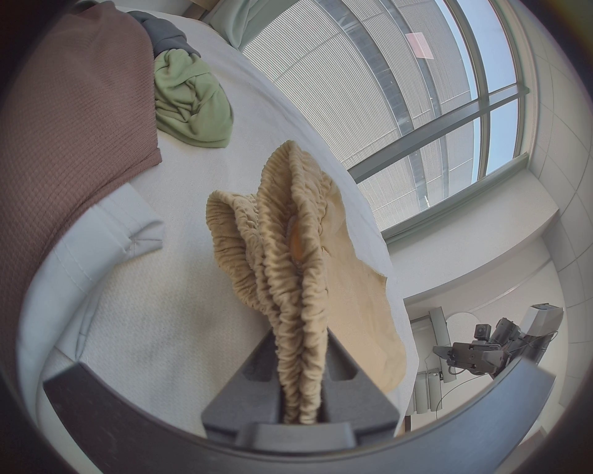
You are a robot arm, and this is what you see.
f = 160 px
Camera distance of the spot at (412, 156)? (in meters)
1.160 meters.
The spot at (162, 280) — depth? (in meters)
0.070 meters.
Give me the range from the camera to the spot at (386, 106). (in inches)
35.7 inches.
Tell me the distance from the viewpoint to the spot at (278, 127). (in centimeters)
31.1 centimeters.
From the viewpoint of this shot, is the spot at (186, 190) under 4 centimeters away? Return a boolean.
False
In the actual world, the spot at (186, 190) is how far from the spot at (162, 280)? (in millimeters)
66 millimeters.
